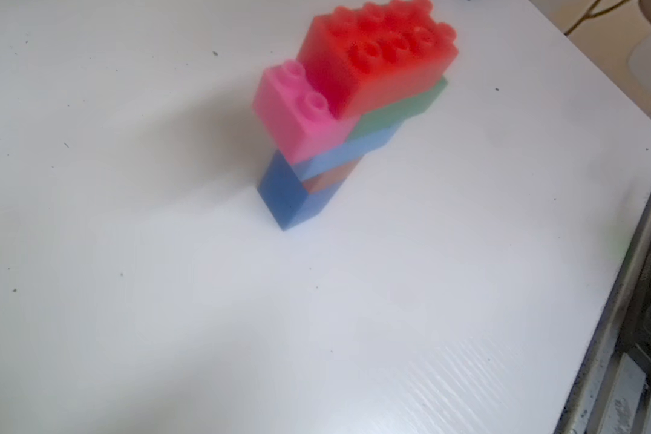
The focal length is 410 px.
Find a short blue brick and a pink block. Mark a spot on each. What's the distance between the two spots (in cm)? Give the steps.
Short blue brick: at (292, 204), depth ≈ 22.7 cm
Pink block: at (292, 109), depth ≈ 16.6 cm
Difference across the image ≈ 2.9 cm
Depth difference = 22.7 - 16.6 = 6.1 cm
Distance = √(difference across the image² + depth difference²) = √(2.9² + 6.1²) = 6.8 cm
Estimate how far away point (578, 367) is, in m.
0.277
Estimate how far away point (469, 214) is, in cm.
30.1
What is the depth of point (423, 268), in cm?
26.5
